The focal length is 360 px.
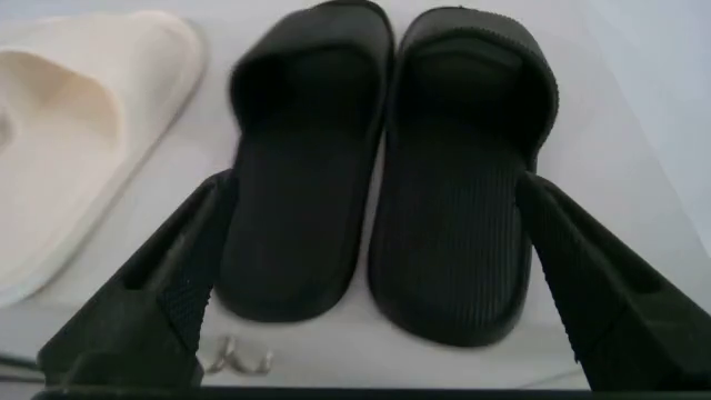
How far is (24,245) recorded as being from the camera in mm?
264

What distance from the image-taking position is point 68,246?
26.6cm

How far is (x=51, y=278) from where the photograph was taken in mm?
266

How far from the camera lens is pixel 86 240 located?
0.906 feet

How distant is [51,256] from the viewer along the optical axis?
0.260 m

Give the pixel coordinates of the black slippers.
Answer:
(446, 200)

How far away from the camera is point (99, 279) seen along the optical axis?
0.848 ft

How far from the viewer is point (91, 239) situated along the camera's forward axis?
0.276 meters
